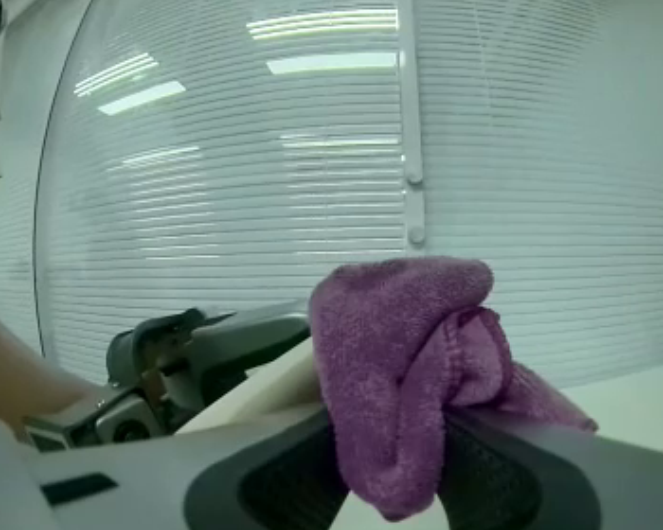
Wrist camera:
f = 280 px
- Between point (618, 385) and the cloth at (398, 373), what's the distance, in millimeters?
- 674 millimeters.
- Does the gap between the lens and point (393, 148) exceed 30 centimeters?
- Yes.
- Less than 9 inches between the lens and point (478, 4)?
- No.
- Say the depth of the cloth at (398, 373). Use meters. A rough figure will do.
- 0.09 meters.
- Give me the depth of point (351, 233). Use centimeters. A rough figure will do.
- 54 centimeters.
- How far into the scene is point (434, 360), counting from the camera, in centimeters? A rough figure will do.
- 8 centimeters.
